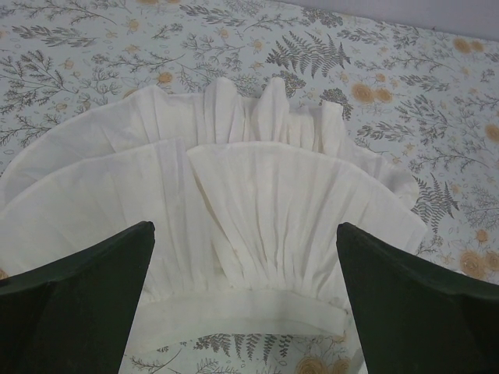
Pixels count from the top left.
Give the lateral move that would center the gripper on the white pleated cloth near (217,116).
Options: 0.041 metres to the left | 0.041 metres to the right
0.041 metres to the left
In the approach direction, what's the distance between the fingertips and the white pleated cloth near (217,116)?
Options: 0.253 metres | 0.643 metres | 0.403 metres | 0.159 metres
0.253 metres
